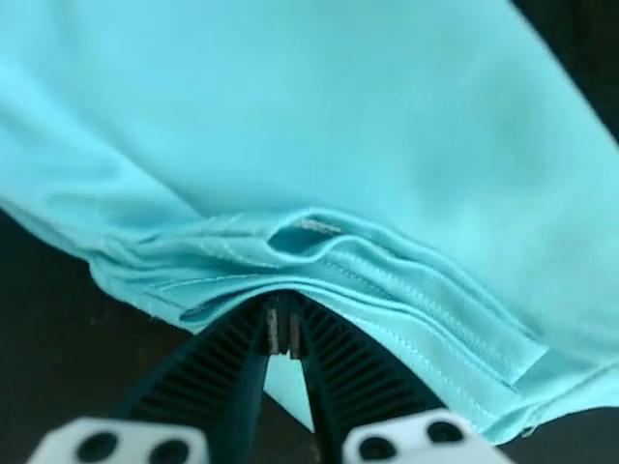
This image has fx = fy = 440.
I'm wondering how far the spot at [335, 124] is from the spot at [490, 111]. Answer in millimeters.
About 45 mm
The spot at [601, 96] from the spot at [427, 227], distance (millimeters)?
About 64 mm
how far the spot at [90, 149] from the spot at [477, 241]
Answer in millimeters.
About 118 mm
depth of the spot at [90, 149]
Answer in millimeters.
About 122 mm
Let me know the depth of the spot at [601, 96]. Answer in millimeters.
About 130 mm
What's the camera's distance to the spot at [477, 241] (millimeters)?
About 139 mm
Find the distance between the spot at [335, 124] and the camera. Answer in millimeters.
About 127 mm
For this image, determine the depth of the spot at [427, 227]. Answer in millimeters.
About 136 mm
